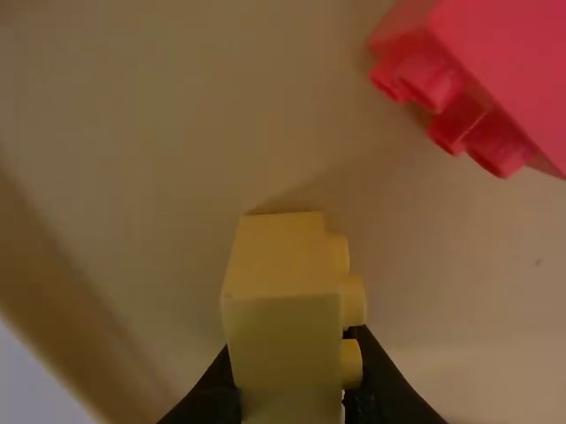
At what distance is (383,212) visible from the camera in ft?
0.29

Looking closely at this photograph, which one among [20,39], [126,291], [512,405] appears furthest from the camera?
[512,405]

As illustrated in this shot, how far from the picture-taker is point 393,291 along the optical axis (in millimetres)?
97

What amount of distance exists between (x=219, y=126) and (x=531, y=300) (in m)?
0.10

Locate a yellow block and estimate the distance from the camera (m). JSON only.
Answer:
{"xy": [287, 301], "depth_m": 0.058}

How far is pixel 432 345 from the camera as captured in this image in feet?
0.34

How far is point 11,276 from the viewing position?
0.282 feet

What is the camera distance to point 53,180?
0.08 meters

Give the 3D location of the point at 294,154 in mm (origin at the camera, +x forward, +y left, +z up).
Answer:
(82, -1, 15)

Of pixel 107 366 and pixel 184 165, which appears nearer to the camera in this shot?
pixel 184 165

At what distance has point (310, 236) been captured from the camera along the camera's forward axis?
0.07 m

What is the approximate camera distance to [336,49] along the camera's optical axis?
0.07 meters

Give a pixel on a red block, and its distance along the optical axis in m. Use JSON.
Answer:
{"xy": [500, 74], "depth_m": 0.045}

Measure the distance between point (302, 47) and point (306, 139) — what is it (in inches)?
0.77

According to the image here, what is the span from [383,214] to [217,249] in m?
0.04

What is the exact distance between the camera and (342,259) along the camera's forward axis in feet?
0.24

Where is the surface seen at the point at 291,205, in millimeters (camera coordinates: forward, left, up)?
(87, 0, 3)

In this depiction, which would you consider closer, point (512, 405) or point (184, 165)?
point (184, 165)

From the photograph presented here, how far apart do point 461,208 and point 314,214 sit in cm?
3.8
